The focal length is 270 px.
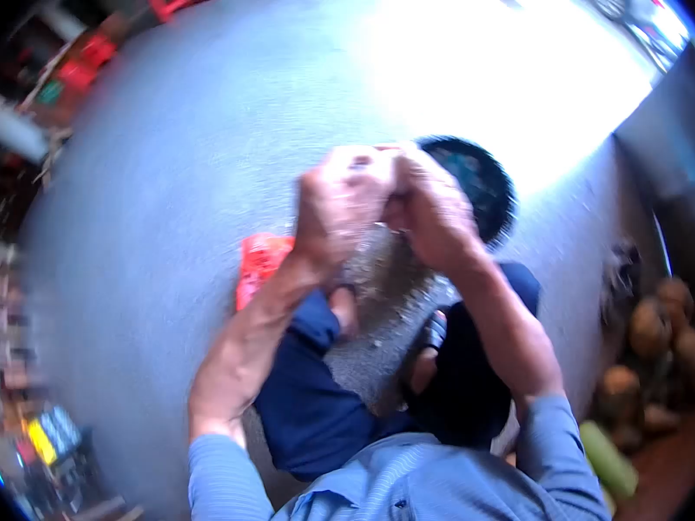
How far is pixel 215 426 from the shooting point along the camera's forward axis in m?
0.215

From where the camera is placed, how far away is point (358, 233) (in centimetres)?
21.8

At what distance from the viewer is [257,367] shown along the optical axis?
9.73 inches

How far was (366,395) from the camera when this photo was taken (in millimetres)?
690

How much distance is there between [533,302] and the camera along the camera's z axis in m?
0.332

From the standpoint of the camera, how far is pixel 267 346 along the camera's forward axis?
0.818 feet

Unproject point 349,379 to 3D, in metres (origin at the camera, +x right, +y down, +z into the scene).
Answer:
(0.005, 0.343, 0.717)

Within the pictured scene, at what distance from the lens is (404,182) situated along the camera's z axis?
0.737 ft

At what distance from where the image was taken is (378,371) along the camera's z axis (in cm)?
70.6

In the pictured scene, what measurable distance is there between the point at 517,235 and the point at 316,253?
733 millimetres

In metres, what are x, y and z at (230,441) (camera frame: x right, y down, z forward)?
(-0.123, 0.189, 0.214)

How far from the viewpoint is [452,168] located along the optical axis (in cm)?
60.2

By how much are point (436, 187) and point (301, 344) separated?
0.269 m

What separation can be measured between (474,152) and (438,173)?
0.366 meters

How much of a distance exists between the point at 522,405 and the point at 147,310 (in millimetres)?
1222

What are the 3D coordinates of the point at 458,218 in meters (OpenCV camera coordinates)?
(0.097, -0.037, 0.221)
